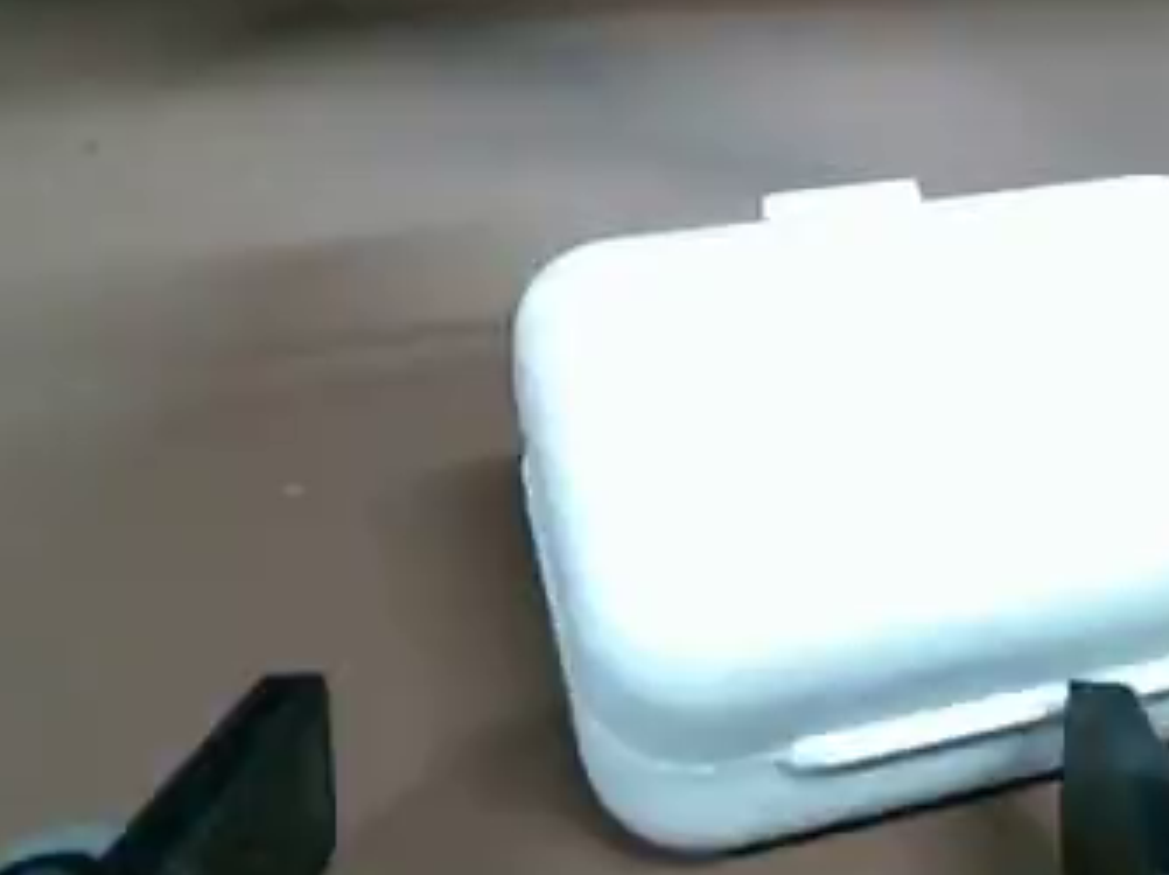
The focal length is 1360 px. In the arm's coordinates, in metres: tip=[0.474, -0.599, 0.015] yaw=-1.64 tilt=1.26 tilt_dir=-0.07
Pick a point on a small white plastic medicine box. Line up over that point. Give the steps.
Small white plastic medicine box: at (890, 463)
Spot straight below the gripper: (704, 704)
Offset right in the picture ≈ 0.022 m
Offset up in the picture ≈ 0.010 m
Picture right, in the arm's axes = (cos(yaw), sin(yaw)) = (cos(-1.64), sin(-1.64)) = (-0.069, -0.998)
Picture up, in the arm's axes = (-sin(yaw), cos(yaw)) = (0.998, -0.069)
Move = offset right × picture right + offset up × picture up = 0.022 × (-0.069, -0.998) + 0.010 × (0.998, -0.069) = (0.008, -0.023) m
Goal = tip + move = (0.474, -0.599) + (0.008, -0.023) = (0.482, -0.622) m
Length of the move = √(0.008² + (-0.023)²) = 0.024 m
Lined up already (within 0.02 m)? 0.024 ≥ 0.02, so no
